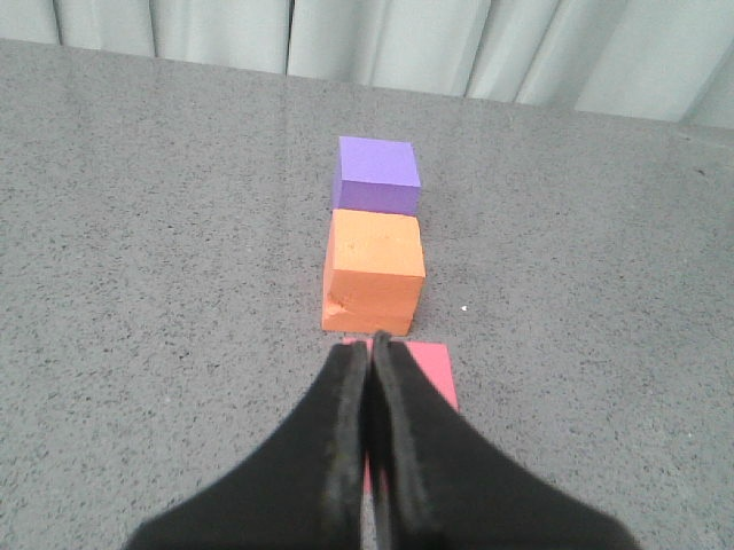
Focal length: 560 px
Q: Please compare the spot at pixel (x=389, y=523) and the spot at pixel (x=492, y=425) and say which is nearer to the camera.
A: The spot at pixel (x=389, y=523), by the look of it.
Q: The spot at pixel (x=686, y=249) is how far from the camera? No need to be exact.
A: About 52cm from the camera.
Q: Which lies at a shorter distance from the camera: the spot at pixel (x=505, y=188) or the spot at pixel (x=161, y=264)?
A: The spot at pixel (x=161, y=264), it seems.
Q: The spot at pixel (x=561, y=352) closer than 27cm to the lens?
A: No.
